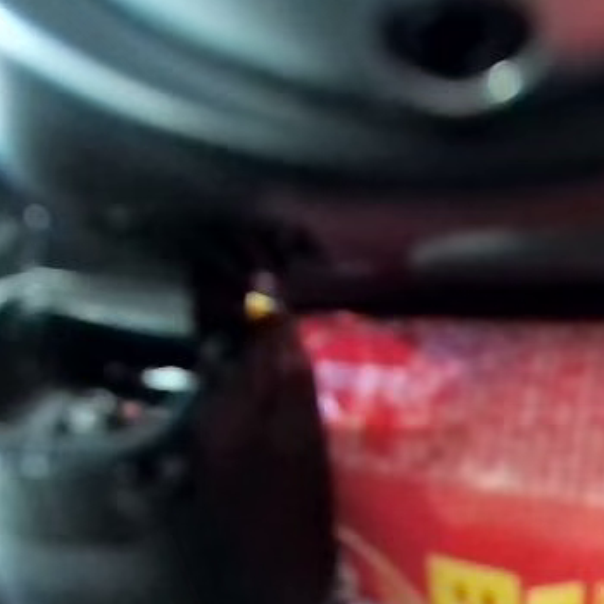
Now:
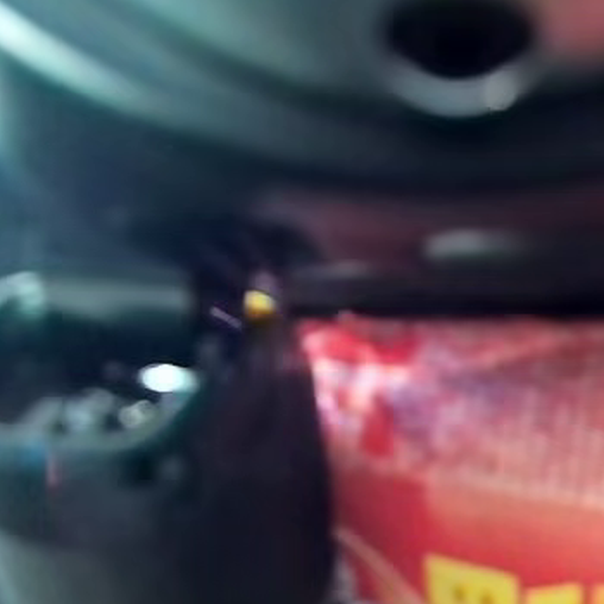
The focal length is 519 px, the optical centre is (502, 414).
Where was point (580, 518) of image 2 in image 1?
moved
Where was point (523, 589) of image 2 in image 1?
moved
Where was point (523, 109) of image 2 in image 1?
moved
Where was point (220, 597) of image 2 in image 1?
on the gripper
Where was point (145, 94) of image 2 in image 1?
moved
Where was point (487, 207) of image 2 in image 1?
on the gripper
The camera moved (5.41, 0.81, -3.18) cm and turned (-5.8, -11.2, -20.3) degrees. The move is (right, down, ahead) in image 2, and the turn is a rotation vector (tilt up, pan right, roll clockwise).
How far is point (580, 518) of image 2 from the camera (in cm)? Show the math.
In image 1: it moved, so can't triangulate
Depth by eye ≈ 6.5 cm
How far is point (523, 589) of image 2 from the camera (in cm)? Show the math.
In image 1: it moved, so can't triangulate
Depth by eye ≈ 7.0 cm
